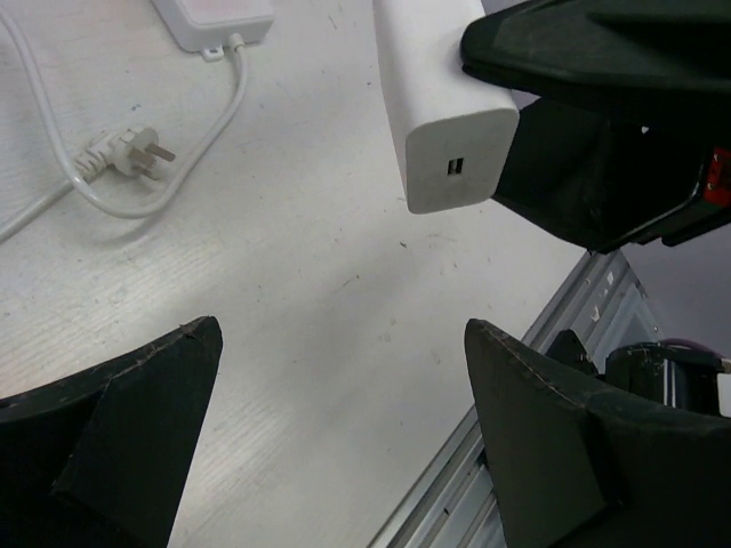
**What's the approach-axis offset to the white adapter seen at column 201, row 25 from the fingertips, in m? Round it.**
The axial distance from the jaws to the white adapter seen at column 201, row 25 is 0.26 m.

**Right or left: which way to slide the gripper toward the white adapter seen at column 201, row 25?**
Horizontally, the white adapter seen at column 201, row 25 is offset from the gripper to the left.

